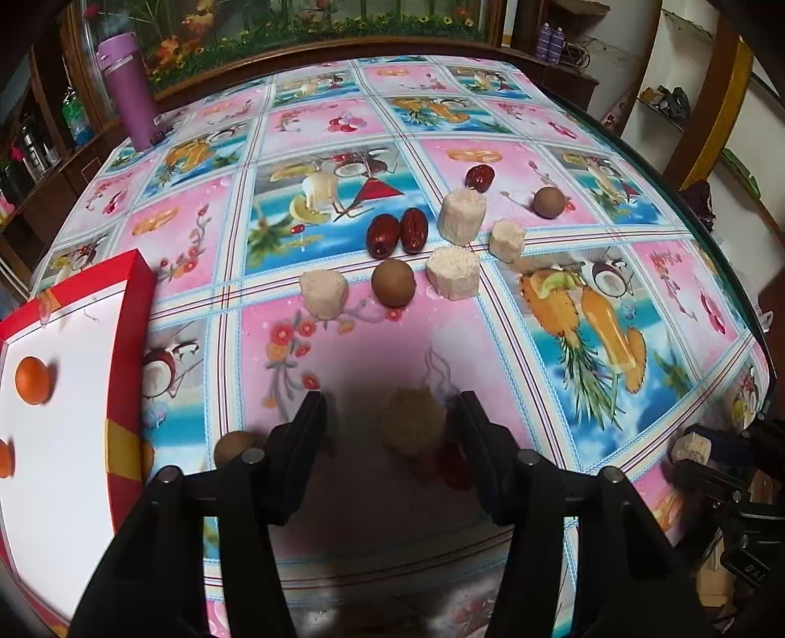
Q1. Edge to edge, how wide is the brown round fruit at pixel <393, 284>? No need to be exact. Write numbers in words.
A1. Two centimetres

